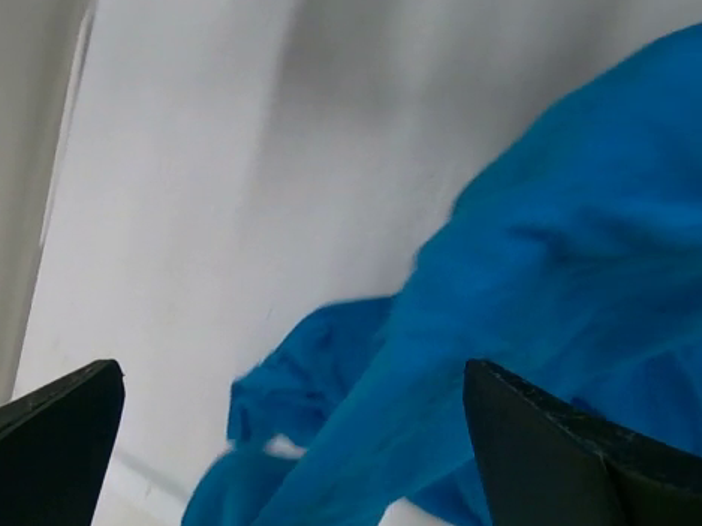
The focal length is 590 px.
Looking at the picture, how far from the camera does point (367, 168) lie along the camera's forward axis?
1.529 feet

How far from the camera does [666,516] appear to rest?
0.068m

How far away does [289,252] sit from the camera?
1.581 ft

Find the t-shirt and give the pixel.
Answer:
[547, 301]

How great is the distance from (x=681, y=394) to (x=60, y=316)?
53.2cm

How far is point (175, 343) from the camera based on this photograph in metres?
0.512

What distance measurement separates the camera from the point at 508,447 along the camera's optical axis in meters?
0.120

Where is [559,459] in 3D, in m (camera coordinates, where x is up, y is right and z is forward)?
(-0.033, 0.034, 0.097)

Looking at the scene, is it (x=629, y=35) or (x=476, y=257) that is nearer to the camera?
(x=476, y=257)

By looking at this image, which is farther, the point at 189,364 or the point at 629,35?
the point at 189,364

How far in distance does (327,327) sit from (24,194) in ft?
1.197

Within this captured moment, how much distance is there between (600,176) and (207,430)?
0.421 meters

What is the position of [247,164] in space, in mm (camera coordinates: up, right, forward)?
(84, -89, 506)

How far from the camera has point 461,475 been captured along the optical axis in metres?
0.367

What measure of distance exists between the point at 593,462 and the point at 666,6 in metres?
0.410

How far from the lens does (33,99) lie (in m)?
0.570

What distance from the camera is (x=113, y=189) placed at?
1.835 ft

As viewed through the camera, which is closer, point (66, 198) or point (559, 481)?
point (559, 481)
